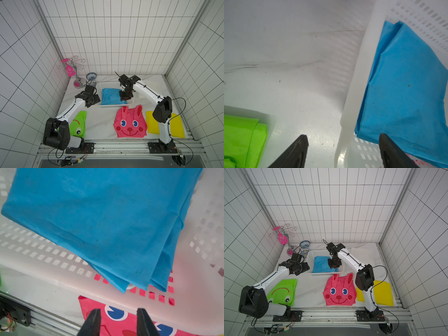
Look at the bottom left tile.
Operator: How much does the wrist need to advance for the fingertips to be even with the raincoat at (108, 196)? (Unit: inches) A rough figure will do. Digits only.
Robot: 4
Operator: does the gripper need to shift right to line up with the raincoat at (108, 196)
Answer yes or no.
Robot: No
